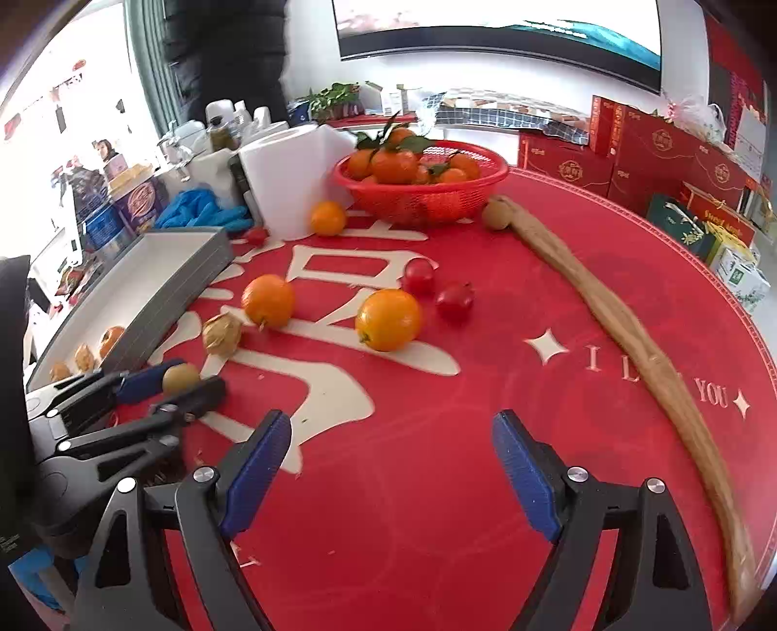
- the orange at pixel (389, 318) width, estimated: 3.4 centimetres
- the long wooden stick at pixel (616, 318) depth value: 15.6 centimetres
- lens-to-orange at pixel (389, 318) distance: 14.8 centimetres
